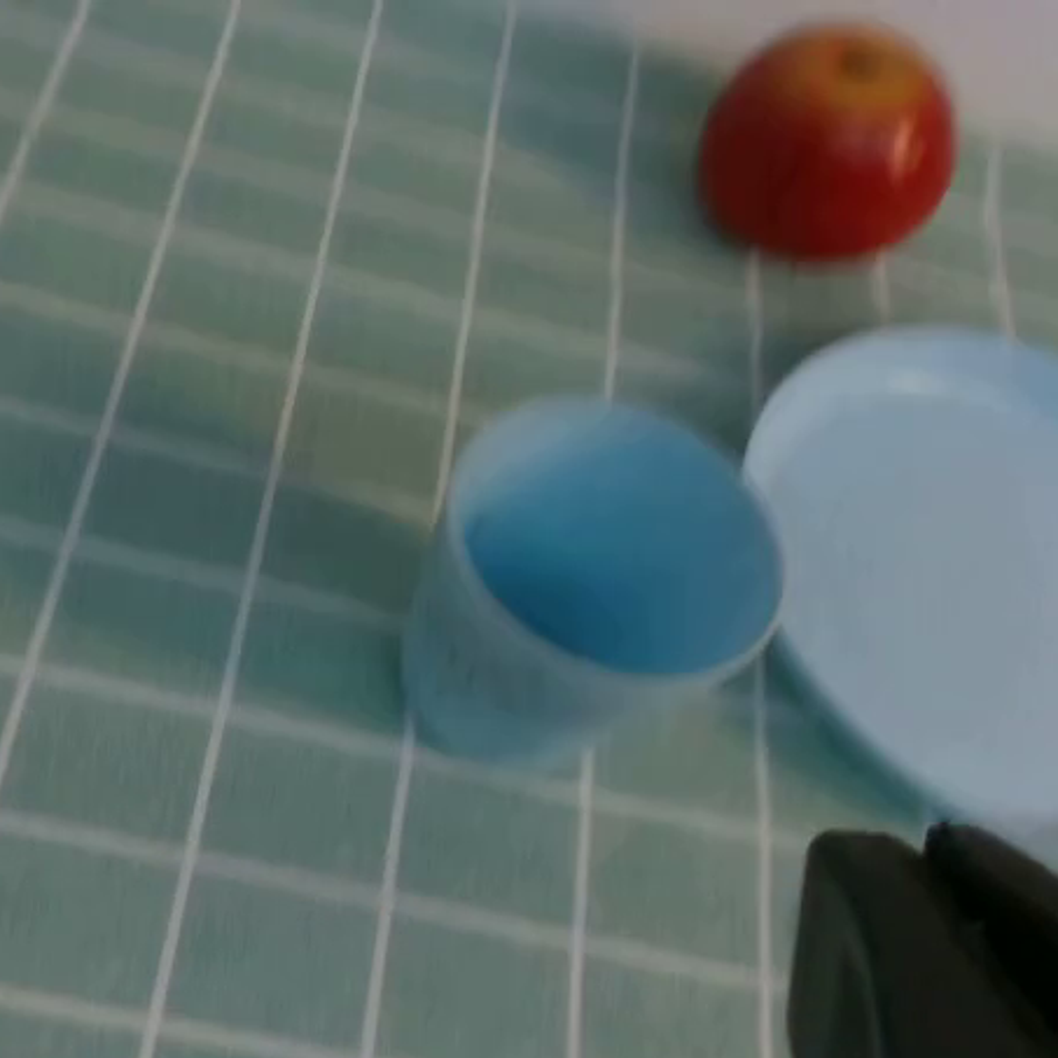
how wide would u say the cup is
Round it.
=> 4 inches
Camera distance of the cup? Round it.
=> 15 inches
